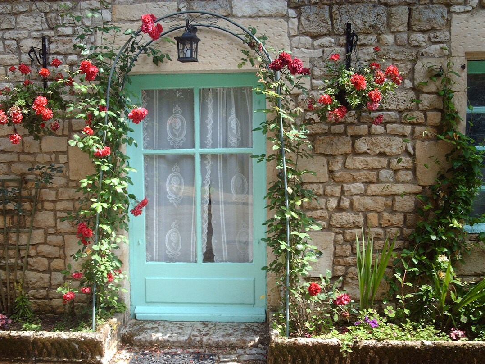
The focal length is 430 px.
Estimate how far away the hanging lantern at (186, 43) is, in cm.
326.4
